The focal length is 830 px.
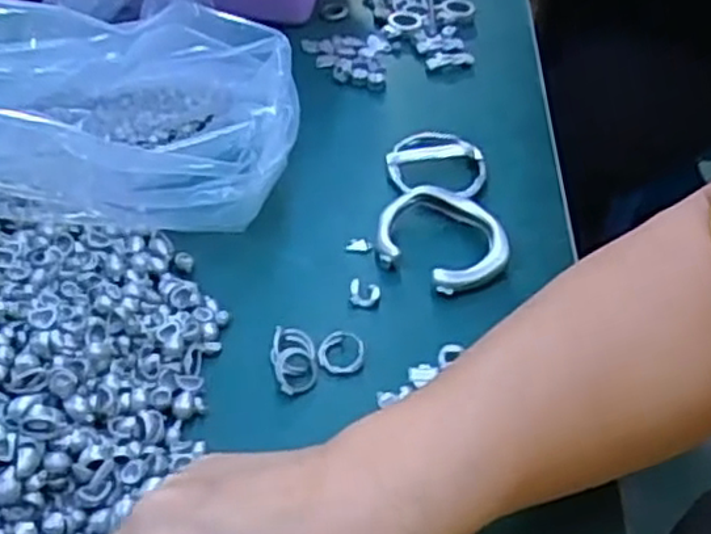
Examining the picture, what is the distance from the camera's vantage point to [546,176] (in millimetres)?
504

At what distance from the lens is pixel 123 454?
340 mm

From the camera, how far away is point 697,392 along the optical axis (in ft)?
1.005

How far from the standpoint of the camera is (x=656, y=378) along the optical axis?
301mm

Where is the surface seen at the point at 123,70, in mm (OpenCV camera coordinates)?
(-129, -110, 465)

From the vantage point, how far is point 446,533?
0.881 ft

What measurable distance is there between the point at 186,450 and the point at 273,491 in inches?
4.04

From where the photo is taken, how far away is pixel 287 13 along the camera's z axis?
0.604 metres

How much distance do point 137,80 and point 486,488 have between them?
31.5cm

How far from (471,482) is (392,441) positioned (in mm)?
29

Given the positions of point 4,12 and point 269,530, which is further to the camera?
point 4,12

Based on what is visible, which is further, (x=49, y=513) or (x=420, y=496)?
(x=49, y=513)

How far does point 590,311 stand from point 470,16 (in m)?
0.367

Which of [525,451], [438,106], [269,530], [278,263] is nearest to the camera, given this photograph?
[269,530]

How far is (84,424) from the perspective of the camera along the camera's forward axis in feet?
1.130

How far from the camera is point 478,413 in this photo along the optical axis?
281 mm

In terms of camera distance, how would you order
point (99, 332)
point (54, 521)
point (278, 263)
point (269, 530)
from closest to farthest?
point (269, 530)
point (54, 521)
point (99, 332)
point (278, 263)

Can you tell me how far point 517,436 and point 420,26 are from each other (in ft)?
1.308

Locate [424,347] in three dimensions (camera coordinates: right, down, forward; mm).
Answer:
(33, 39, 405)

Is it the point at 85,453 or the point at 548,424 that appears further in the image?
the point at 85,453

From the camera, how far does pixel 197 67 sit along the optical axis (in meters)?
0.470

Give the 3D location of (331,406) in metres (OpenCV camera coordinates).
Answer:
(-0.011, 0.063, 0.381)

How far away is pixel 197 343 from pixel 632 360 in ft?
0.655
